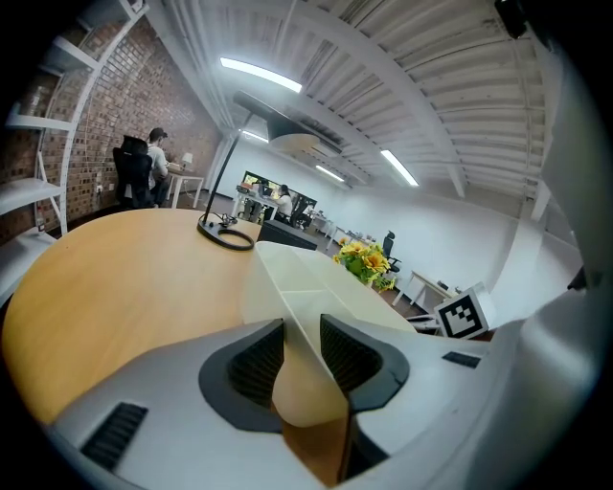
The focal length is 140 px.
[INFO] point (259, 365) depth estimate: 2.7 inches
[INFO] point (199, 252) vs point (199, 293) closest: Point (199, 293)
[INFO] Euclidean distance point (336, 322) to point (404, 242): 159.8 inches
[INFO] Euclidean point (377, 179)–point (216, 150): 241.0 inches
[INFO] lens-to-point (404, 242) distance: 130.3 inches
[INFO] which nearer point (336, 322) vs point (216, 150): Point (336, 322)
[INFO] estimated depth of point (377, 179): 174.6 inches
